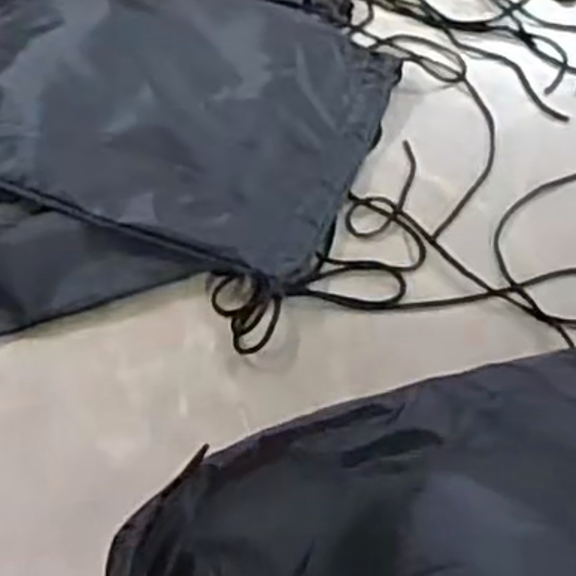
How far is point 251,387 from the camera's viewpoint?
588 millimetres

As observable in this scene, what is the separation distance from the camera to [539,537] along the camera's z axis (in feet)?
1.677

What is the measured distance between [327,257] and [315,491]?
20.3 cm

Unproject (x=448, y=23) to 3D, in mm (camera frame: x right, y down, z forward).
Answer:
(147, -240, 836)

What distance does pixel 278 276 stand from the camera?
62.0cm

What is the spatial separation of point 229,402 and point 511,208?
0.274 meters

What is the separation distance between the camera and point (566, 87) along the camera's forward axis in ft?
2.581

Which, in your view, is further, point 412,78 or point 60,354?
point 412,78

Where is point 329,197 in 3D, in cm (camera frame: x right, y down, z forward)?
(3.1, -6.6, 67.9)

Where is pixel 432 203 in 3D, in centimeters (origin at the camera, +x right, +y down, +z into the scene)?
(11.0, -6.4, 69.5)

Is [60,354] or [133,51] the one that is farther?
[133,51]

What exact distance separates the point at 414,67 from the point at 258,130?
17.3 cm

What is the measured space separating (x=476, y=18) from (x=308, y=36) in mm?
173

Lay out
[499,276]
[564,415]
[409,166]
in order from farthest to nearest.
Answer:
[409,166] > [499,276] > [564,415]

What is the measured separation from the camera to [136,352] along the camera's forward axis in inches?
23.64

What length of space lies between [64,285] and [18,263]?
0.034 m

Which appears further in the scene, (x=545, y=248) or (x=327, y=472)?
(x=545, y=248)

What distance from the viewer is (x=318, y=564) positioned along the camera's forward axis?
0.492 metres

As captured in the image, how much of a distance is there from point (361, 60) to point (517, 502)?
1.353ft

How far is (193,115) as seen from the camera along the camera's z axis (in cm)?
69.0

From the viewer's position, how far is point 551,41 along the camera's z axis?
824 mm

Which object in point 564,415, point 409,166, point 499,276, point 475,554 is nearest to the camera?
point 475,554

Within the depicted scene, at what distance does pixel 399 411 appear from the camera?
53.8cm
